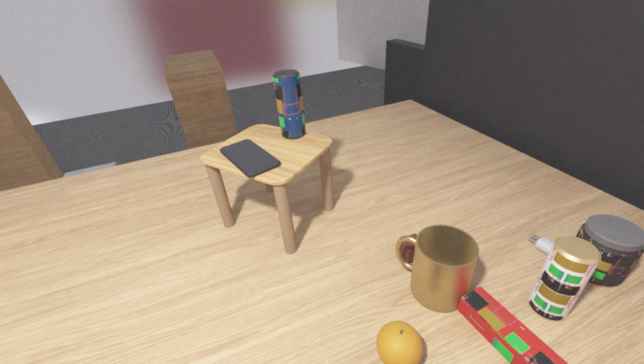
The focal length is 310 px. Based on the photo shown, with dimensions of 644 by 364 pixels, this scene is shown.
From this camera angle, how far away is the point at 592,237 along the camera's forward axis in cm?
50.6

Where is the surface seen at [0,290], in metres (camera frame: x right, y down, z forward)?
(-0.628, 0.213, 0.613)

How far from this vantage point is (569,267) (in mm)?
423

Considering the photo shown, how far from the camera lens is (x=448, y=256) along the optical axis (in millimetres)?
550

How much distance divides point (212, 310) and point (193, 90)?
4.574ft

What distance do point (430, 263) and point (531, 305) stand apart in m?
0.191

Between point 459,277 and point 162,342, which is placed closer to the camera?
point 459,277

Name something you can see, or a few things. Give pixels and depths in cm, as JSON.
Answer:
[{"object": "charger", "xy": [542, 243], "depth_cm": 58.9}, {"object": "can", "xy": [563, 277], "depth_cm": 43.4}, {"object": "jar", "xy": [613, 247], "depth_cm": 48.5}, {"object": "phone", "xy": [250, 158], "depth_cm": 59.5}]

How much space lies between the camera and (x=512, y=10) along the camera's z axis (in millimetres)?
874

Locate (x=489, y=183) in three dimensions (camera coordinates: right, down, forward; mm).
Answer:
(423, 3, 793)

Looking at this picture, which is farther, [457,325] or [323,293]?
[323,293]

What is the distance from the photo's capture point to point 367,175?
0.863m

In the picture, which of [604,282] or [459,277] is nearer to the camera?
[459,277]

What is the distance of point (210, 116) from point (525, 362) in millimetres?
1708

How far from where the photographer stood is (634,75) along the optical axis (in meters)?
0.667

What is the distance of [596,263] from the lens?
411 millimetres

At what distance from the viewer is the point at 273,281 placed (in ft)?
1.917

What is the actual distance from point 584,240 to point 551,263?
0.174 ft
